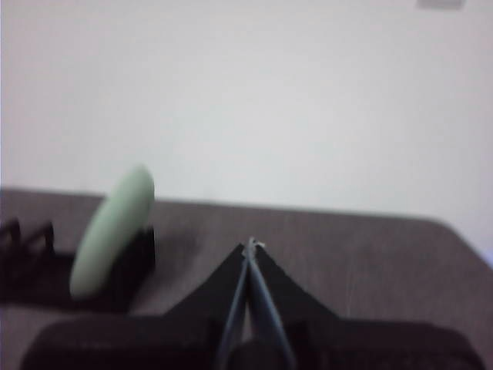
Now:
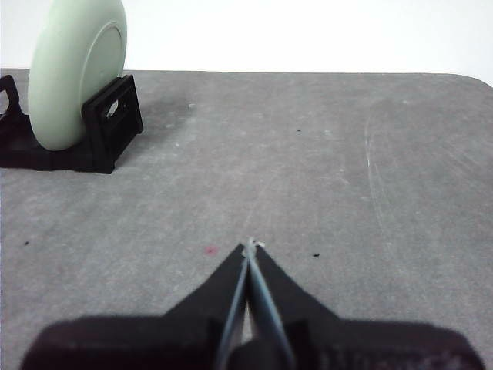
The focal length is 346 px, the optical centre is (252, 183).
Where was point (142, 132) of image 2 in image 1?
[154, 274]
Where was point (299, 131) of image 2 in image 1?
hidden
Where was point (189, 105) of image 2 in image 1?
[197, 241]
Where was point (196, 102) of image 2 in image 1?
[203, 238]
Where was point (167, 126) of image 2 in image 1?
[176, 266]
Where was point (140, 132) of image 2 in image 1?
[153, 274]
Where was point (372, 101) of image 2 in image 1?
[354, 244]
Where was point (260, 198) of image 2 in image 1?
hidden
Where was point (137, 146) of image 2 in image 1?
[149, 288]
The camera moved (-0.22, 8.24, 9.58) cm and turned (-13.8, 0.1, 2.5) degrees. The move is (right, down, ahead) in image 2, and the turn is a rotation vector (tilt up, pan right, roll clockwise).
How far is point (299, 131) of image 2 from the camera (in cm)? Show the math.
In image 1: hidden, so can't triangulate
Estimated depth: about 48.4 cm
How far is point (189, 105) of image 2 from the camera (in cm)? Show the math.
In image 1: (197, 241)
Lens distortion: small
With the camera's turn undone = (197, 241) rotated by (13.8, -0.1, -2.5) degrees = (198, 159)
Disparity in y = 159 - 105 = 54 px
Pixels from centre = 159 - 183 = -24 px
Depth = (focal length * move down - pixels from centre * move ahead) / disparity = (346 * 8.24 - (-24) * 9.58) / 54 = (2851.04 - (-229.92)) / 54 = 3080.96 / 54 = 57.1 cm
